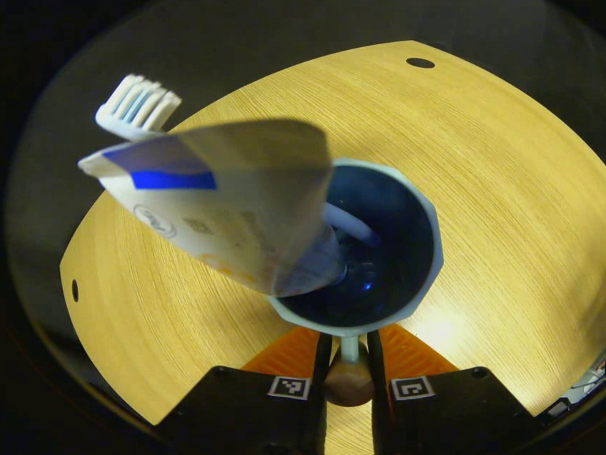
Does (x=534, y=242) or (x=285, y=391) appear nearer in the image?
(x=285, y=391)

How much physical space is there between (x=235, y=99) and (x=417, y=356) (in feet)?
1.360

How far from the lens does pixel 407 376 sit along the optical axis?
6.1 cm

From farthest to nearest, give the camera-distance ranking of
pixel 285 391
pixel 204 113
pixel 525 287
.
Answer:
pixel 204 113 > pixel 525 287 > pixel 285 391

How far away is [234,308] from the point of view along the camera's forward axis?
0.192m

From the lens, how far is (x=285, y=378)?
0.065 m

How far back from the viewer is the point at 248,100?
0.983 feet

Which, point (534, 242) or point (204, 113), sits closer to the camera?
point (534, 242)

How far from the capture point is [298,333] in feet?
0.348

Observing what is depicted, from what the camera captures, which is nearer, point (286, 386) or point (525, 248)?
point (286, 386)

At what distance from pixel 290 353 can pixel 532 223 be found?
248 mm

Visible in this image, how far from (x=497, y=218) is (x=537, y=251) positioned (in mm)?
62

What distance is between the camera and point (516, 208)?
0.496ft

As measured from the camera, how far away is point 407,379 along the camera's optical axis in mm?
56

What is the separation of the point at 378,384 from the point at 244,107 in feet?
1.225

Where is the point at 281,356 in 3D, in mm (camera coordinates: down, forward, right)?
(63, 85, -12)

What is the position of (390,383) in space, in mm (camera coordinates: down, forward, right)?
(62, 58, 26)

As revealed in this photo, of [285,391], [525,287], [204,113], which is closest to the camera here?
[285,391]

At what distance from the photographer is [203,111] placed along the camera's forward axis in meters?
0.320

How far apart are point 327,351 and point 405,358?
35 mm

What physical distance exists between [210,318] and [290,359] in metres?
0.148

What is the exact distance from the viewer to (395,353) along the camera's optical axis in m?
0.078

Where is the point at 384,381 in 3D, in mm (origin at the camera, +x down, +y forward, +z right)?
(63, 60, 25)
